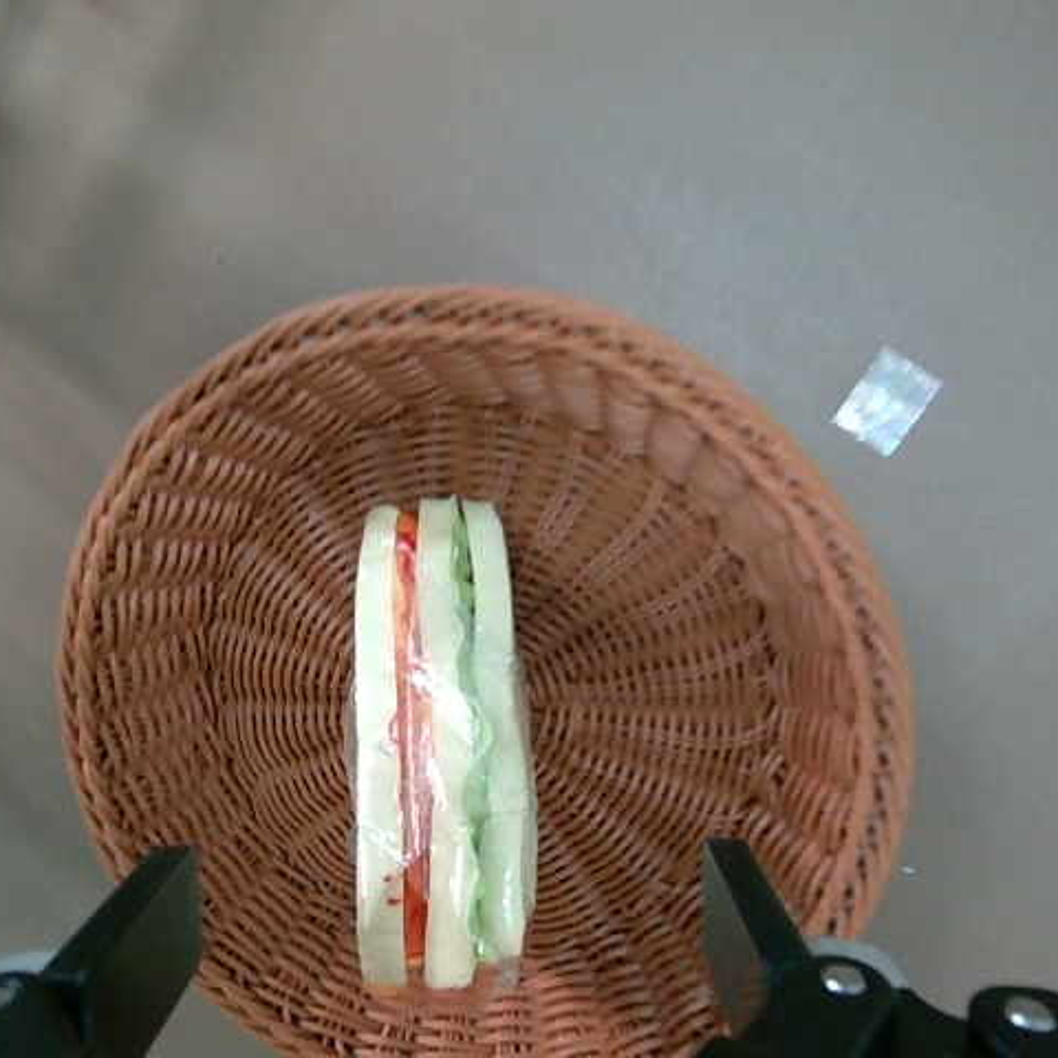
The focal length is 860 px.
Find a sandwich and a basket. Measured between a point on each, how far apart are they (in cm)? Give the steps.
Sandwich: at (437, 752), depth: about 24.9 cm
Basket: at (724, 642), depth: about 31.1 cm
Gap in the image plane: about 10.2 cm
Depth gap = 31.1 - 24.9 = 6.2 cm
Straight-line distance = sqrt(gap in the image plane^2 + depth gap^2) = sqrt(10.2^2 + 6.2^2) = 11.9 cm
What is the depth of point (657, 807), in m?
0.33
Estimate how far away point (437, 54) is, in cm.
30.7
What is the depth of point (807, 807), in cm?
29.0
